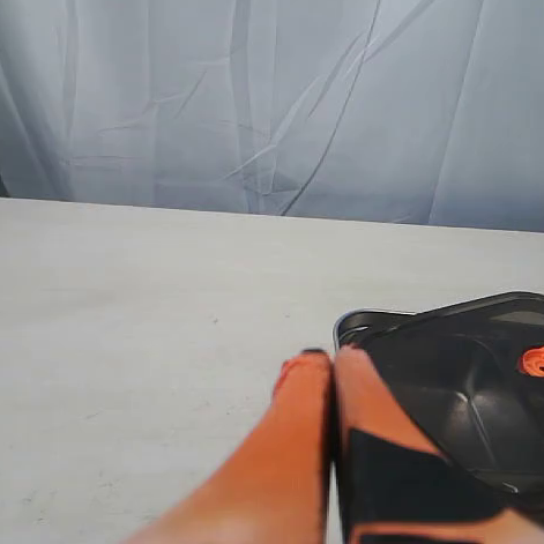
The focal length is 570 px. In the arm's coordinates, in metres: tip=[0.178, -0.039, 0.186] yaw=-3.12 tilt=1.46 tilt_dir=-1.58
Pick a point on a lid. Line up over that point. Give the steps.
Lid: at (535, 388)
Where the gripper would land: below the picture
Gap right in the picture: about 0.187 m
Gap up in the picture: about 0.223 m
Picture right, in the arm's axes = (cos(yaw), sin(yaw)) = (cos(-3.12), sin(-3.12)) = (-1.000, -0.022)
Picture up, in the arm's axes = (-sin(yaw), cos(yaw)) = (0.022, -1.000)
Move = gap right * picture right + gap up * picture up = 0.187 * (-1.000, -0.022) + 0.223 * (0.022, -1.000) = (-0.182, -0.227) m
Target = tip + move = (0.178, -0.039) + (-0.182, -0.227) = (-0.004, -0.266) m
Distance to move = sqrt((-0.182)^2 + (-0.227)^2) = 0.291 m
Lined up already (within 0.02 m)? 0.291 >= 0.02, so no
